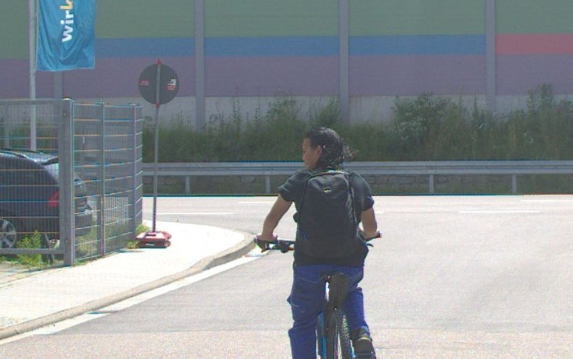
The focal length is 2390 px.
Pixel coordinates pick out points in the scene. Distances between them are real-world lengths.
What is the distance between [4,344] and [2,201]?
12.3m

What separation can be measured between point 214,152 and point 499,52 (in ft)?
25.1

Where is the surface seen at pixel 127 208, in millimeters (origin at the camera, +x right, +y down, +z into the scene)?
(-2174, 390, 32772)

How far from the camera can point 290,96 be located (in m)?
61.6

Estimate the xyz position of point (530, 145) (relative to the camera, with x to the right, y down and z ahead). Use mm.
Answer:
(6070, -849, 59408)

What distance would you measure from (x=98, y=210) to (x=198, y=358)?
13.5m

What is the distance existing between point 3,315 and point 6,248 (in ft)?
30.9

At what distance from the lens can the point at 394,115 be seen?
61082mm

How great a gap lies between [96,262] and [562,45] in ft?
105

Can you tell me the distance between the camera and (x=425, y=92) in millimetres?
60799

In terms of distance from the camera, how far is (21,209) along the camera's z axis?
1242 inches

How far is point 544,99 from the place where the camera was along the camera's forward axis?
198ft

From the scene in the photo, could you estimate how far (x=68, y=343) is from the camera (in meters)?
19.6

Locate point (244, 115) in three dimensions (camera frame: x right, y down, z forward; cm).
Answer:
(-110, -165, 6168)

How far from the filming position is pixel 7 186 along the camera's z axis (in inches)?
1246

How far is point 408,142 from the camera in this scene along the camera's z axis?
60016 millimetres

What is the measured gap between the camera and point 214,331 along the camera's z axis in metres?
20.9
